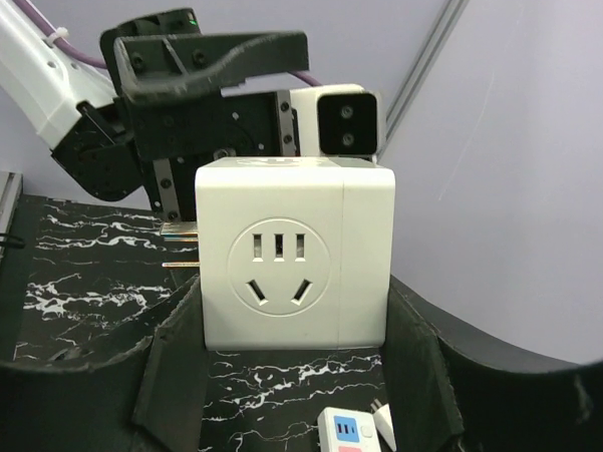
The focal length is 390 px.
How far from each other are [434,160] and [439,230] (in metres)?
0.148

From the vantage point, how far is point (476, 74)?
756mm

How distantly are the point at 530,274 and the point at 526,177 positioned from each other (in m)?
0.161

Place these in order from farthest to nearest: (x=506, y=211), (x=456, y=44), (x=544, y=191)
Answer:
(x=456, y=44)
(x=506, y=211)
(x=544, y=191)

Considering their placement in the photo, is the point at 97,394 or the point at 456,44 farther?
the point at 456,44

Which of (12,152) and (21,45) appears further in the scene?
(12,152)

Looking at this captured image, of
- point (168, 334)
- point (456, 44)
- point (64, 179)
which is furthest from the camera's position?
point (456, 44)

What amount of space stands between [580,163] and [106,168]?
2.096ft

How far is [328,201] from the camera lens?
11.2cm

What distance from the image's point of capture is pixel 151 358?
0.081 m

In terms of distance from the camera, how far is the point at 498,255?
68.9cm

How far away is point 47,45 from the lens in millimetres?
304

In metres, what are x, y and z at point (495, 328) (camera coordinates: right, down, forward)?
(0.341, 0.180, 0.685)

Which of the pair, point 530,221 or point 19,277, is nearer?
point 19,277

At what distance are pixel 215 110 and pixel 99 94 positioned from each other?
154 mm

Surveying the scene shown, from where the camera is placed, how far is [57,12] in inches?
23.55

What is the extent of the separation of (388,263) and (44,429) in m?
0.091

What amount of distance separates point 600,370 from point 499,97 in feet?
2.572

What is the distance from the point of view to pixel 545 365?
6.3 cm

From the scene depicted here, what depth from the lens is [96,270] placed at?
24.50 inches

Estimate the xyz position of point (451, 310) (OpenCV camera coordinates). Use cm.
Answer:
(29.4, 16.5, 76.5)

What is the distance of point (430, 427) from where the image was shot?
3.42 inches

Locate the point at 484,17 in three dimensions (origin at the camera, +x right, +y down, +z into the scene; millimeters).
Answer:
(351, -401, 751)
